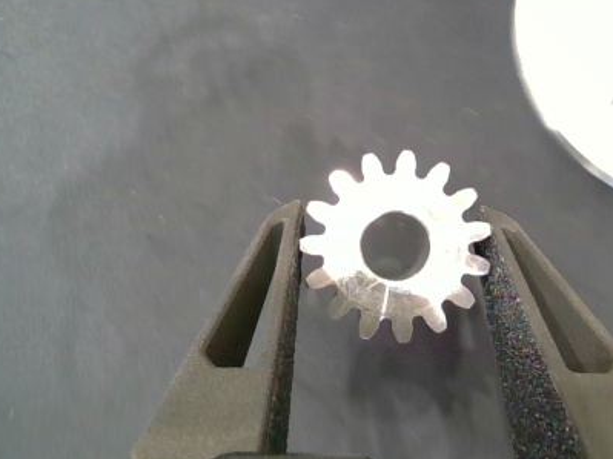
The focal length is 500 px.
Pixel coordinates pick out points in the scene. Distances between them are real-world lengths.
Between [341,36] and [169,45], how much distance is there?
6.5 cm

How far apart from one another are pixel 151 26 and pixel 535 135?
15.0 cm

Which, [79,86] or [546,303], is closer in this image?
[546,303]

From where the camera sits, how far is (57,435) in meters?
0.177

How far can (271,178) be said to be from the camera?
0.599 feet

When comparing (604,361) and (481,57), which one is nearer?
(604,361)

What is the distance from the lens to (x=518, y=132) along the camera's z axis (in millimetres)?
178

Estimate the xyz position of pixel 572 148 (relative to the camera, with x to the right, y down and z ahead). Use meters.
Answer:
(0.096, -0.029, 0.172)

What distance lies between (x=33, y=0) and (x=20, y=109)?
0.143ft

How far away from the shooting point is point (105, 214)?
186 mm

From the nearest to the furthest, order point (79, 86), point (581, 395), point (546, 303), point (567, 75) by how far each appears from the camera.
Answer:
1. point (581, 395)
2. point (546, 303)
3. point (567, 75)
4. point (79, 86)

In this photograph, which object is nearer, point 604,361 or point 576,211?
point 604,361

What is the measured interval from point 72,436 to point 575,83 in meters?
0.216

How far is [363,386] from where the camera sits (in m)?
0.172

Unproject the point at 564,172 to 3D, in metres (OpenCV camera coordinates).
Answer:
(0.094, -0.021, 0.175)

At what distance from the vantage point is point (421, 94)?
183 millimetres

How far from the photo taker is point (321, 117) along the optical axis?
7.25 inches

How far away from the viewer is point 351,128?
0.600 ft

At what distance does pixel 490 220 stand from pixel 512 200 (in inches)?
3.00

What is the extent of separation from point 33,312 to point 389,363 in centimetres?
12.7

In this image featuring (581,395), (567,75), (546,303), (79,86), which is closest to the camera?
(581,395)

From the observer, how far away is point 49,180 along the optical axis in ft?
0.621

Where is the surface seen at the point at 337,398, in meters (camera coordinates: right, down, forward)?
(0.011, 0.059, 0.172)
